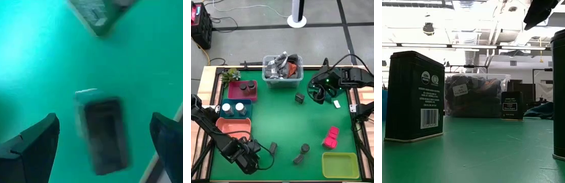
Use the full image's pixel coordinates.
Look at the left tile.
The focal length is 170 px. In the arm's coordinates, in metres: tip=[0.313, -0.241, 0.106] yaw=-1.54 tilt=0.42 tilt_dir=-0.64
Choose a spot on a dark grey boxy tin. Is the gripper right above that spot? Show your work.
Dark grey boxy tin: at (102, 133)
Spot straight below the gripper: (99, 119)
Gap right in the image ~ 0.002 m
Gap up in the image ~ -0.010 m
Image right, in the arm's axes = (cos(yaw), sin(yaw)) = (cos(-1.54), sin(-1.54)) = (0.031, -1.000)
Image up, in the arm's axes = (-sin(yaw), cos(yaw)) = (1.000, 0.031)
Move = gap right * image right + gap up * image up = 0.002 * (0.031, -1.000) + (-0.010) * (1.000, 0.031) = (-0.010, -0.002) m
Goal = tip + move = (0.313, -0.241) + (-0.010, -0.002) = (0.303, -0.243) m
Distance to move = sqrt((-0.010)**2 + (-0.002)**2) = 0.010 m
Lined up (within 0.02 m)? 0.010 < 0.02, so yes
